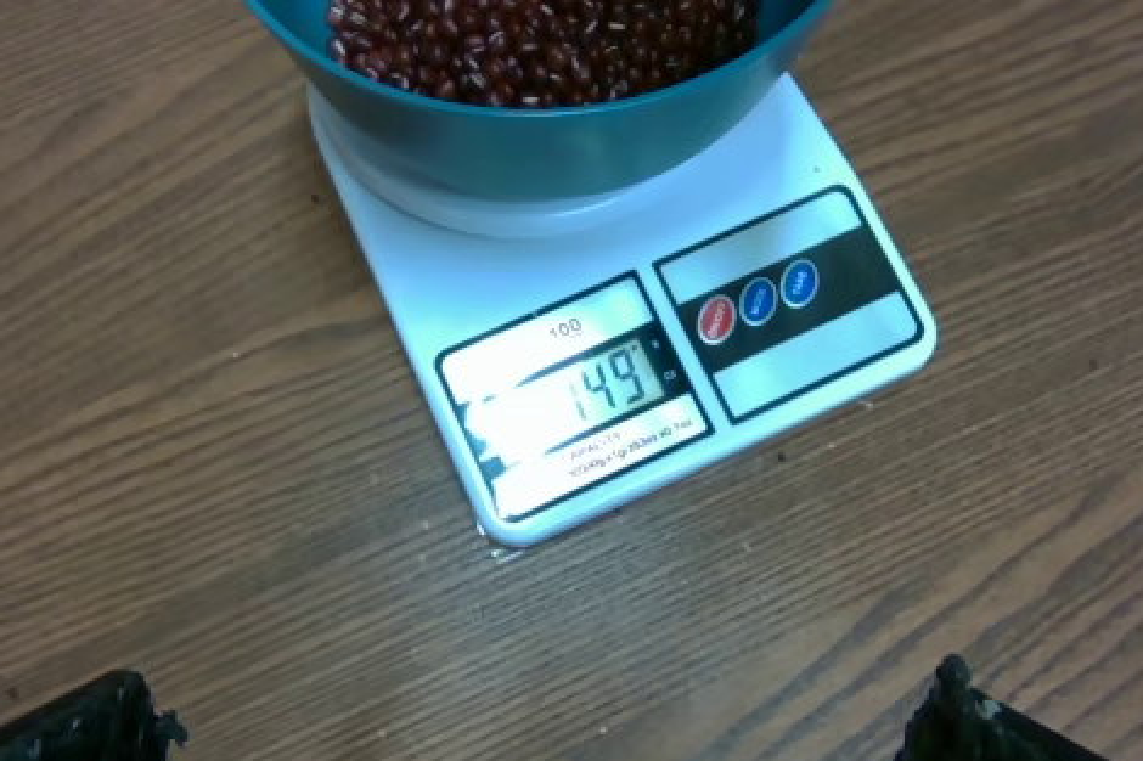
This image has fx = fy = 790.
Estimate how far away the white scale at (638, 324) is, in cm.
25.2
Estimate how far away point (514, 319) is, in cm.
23.9
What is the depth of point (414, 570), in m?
0.24
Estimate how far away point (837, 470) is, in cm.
24.4
